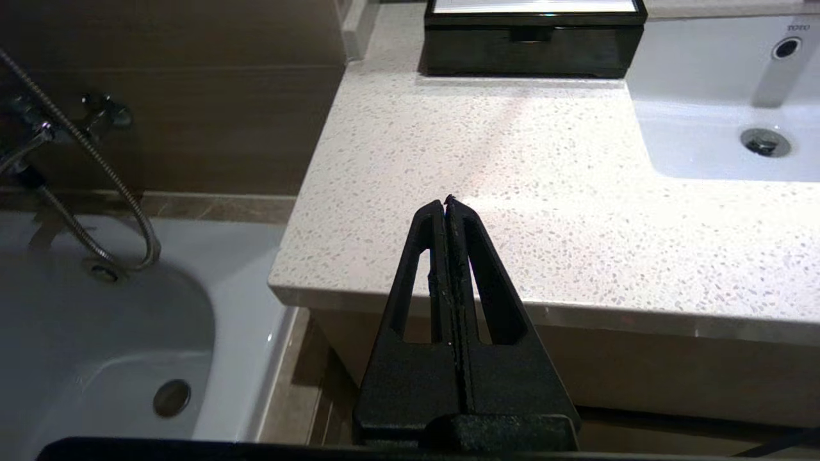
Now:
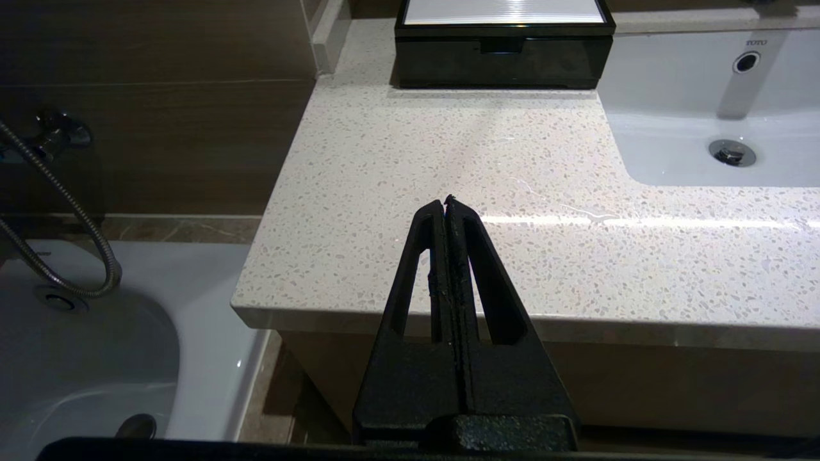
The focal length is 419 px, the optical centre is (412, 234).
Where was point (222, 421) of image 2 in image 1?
[253, 392]
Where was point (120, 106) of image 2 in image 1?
[159, 90]
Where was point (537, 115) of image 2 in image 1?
[564, 105]
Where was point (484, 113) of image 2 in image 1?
[511, 101]
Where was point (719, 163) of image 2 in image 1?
[750, 153]
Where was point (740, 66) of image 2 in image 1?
[780, 52]
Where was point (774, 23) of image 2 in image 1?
[817, 7]
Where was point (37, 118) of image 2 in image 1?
[83, 100]
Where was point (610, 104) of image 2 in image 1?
[640, 90]
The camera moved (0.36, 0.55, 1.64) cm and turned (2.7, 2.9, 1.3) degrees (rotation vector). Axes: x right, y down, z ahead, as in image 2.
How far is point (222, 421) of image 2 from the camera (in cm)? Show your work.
Same point in image 1: (253, 392)
Lens distortion: small
Corrected for the turn = (253, 392) rotated by (-2.7, -2.9, -1.3) degrees = (229, 423)
Disparity in x = 229 − 222 = 7 px, too small to triangulate
Depth ≈ 47.1 cm
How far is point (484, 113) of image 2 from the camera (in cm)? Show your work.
Same point in image 1: (511, 101)
Lens distortion: small
Corrected for the turn = (511, 101) rotated by (-2.7, -2.9, -1.3) degrees = (485, 122)
Disparity in y = 122 − 113 = 9 px, too small to triangulate
Depth ≈ 43.4 cm
